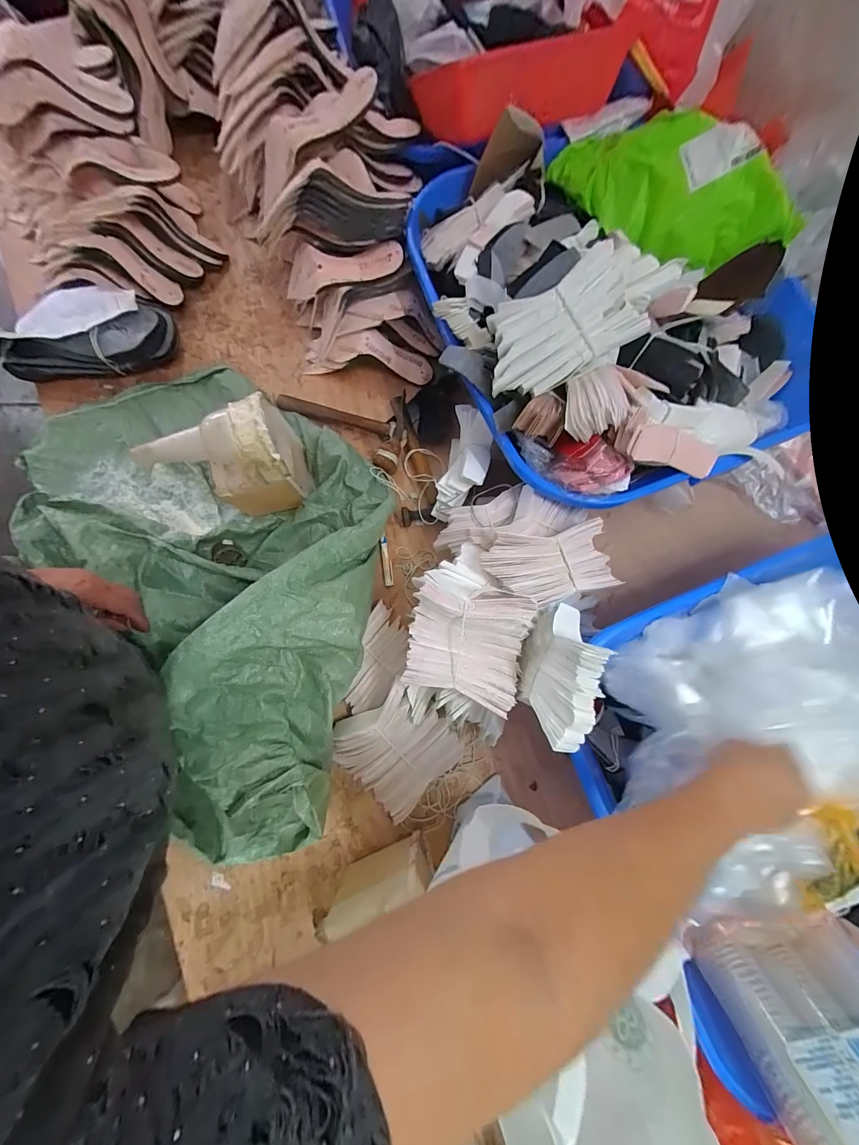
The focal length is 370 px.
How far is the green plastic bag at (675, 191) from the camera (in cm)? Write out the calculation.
Endpoints: (548, 178), (783, 180)
Real size ≈ 35.5 cm
Size in the image = √((783 - 548)² + (180 - 178)²) = 235 px
Distance from the camera = focal length · real size / size in the image = 370 · 35.5 / 235 = 55.9 cm
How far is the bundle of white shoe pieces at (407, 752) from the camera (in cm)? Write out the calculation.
Endpoints: (338, 723), (418, 805)
Real size ≈ 16.1 cm
Size in the image = √((418 - 338)² + (805 - 723)²) = 115 px
Distance from the camera = focal length · real size / size in the image = 370 · 16.1 / 115 = 51.8 cm
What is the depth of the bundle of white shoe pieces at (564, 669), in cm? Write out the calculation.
Endpoints: (577, 609), (552, 749)
Real size ≈ 16.2 cm
Size in the image = √((577 - 552)² + (749 - 609)²) = 142 px
Distance from the camera = focal length · real size / size in the image = 370 · 16.2 / 142 = 42.2 cm
